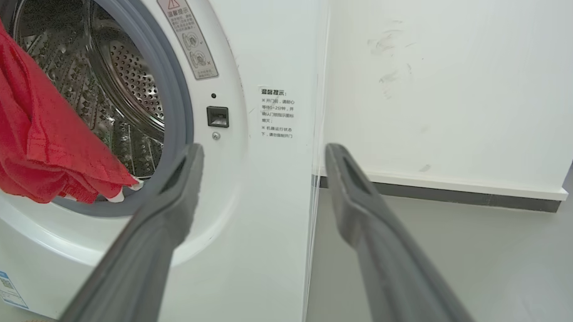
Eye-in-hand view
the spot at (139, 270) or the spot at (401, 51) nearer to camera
The spot at (139, 270) is the nearer one.

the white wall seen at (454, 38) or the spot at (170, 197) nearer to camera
The spot at (170, 197) is the nearer one.

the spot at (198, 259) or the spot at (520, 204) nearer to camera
The spot at (198, 259) is the nearer one.

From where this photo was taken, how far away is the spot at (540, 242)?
It's roughly 0.846 m from the lens.

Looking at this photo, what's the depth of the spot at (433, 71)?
Roughly 0.802 m from the viewpoint.

